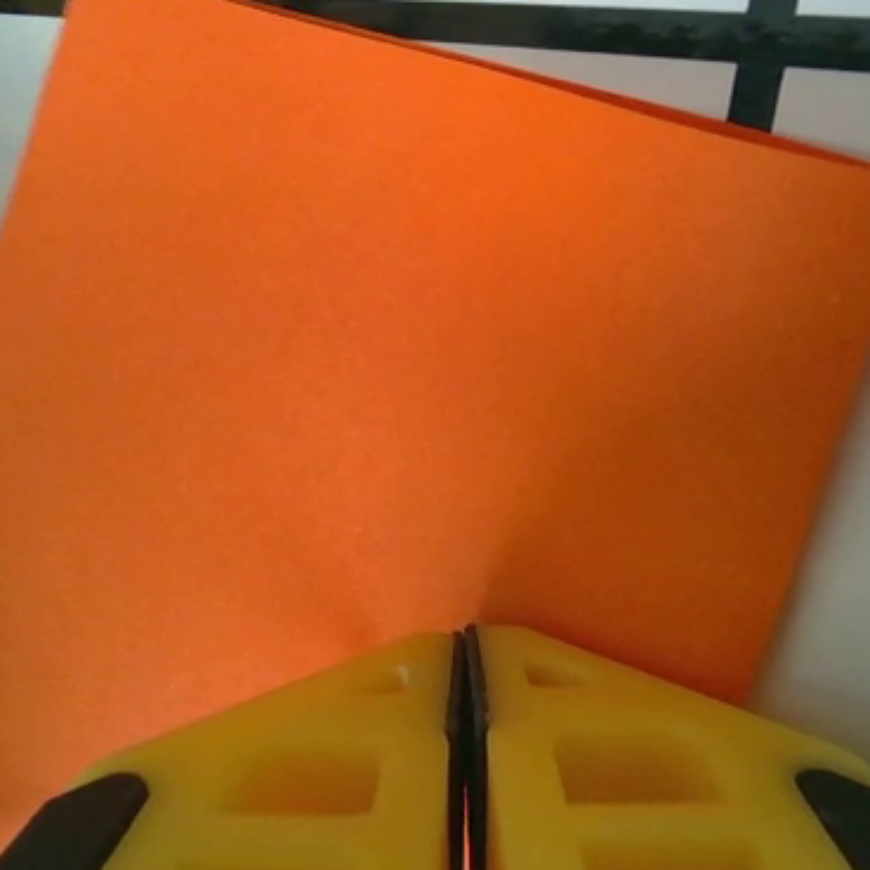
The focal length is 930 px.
jaw tip to the orange paper @ (x=373, y=338) distance: 0.036 m
